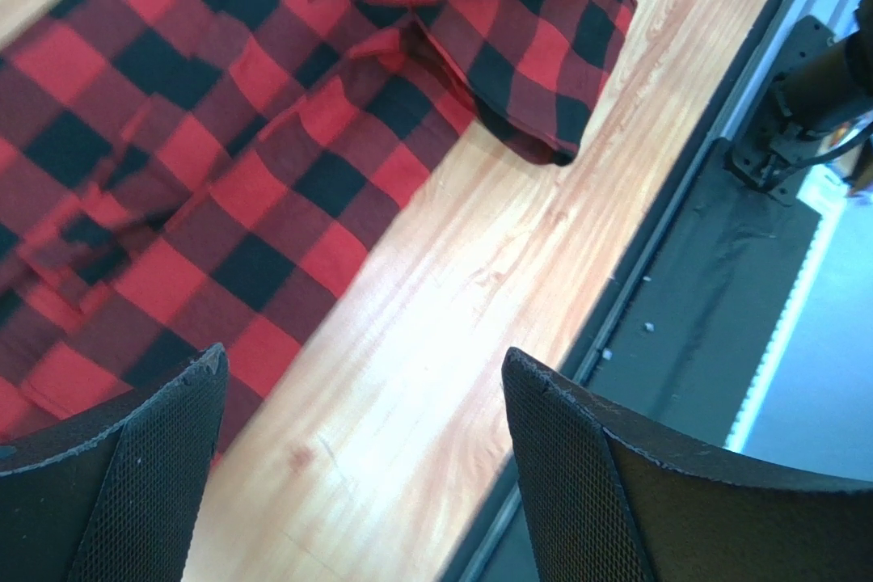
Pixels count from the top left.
Q1. what is distance of the black base rail at pixel [740, 242] to the camera
[1] 22.3 cm
[2] 43.0 cm
A1. 2

Q2. Would you say the black base rail at pixel [740, 242] is left or right of the gripper?
[1] left
[2] right
A2. 2

